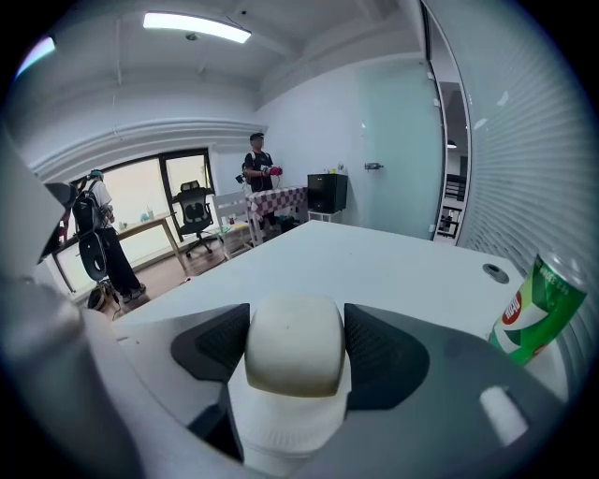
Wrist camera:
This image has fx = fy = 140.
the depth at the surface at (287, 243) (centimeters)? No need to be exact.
35 centimeters
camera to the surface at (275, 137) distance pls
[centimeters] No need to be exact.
238 centimeters
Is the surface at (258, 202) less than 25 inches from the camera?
no
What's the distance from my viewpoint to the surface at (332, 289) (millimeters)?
203 millimeters
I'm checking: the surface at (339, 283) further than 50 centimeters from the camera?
no
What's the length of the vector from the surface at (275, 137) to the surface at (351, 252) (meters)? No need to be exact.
2.91 meters
